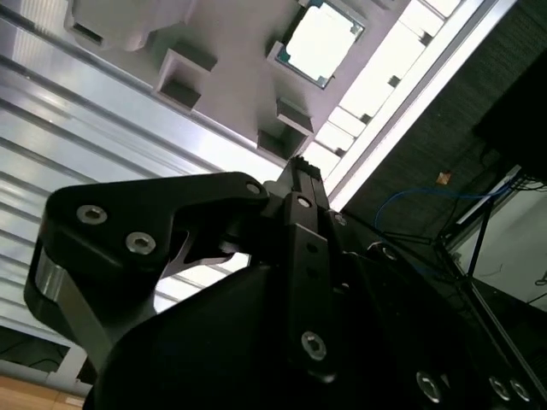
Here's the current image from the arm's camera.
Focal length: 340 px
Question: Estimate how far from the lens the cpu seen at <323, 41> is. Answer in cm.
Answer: 26.0

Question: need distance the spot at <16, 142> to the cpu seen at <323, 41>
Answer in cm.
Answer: 30.5

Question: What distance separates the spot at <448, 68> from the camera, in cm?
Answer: 29.0

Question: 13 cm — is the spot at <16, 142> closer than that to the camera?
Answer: no

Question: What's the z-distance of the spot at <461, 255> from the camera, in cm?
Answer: 131.3

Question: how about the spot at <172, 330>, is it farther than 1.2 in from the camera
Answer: yes

